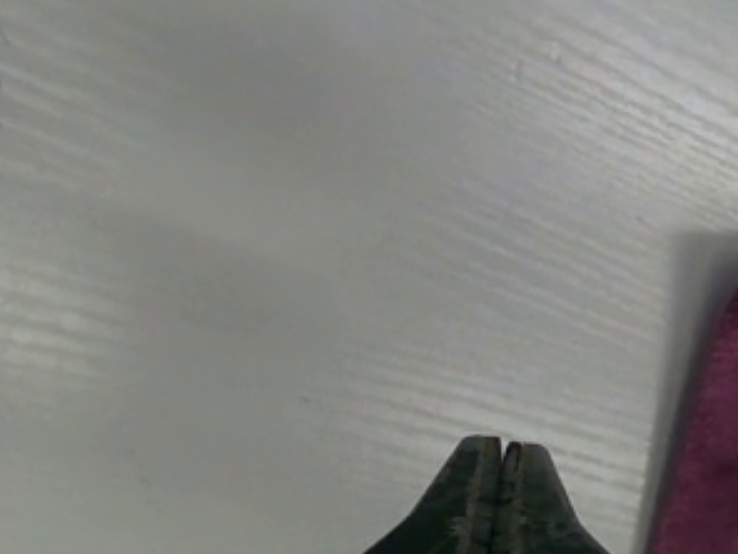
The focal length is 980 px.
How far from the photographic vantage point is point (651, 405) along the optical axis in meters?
0.232

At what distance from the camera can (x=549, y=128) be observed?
0.211m

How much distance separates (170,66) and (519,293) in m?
0.086

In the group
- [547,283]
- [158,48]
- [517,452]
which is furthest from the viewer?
[547,283]

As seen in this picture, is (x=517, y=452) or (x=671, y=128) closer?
(x=517, y=452)

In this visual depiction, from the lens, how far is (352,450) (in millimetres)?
226

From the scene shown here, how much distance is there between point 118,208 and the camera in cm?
20.6

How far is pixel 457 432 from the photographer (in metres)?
0.228

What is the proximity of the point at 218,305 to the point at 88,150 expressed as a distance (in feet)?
0.128

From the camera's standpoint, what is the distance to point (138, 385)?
21.6cm

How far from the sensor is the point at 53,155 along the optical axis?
0.664ft

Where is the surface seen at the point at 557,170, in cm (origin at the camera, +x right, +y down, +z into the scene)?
(4.2, -2.3, 21.4)

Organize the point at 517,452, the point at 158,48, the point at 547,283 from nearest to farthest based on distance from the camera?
the point at 517,452, the point at 158,48, the point at 547,283

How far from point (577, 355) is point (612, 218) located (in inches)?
1.32

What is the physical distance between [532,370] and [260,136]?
80 millimetres

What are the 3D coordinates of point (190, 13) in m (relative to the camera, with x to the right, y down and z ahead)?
(-0.033, -0.050, 0.198)

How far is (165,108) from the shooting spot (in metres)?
0.202

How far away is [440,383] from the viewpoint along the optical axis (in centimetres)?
22.4

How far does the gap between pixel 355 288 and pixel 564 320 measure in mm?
49

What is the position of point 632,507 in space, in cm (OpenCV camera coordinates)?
(6.7, 5.9, 23.8)

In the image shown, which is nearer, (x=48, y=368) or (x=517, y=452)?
(x=517, y=452)

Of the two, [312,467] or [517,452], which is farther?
[312,467]

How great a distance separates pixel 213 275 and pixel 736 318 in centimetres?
12.0
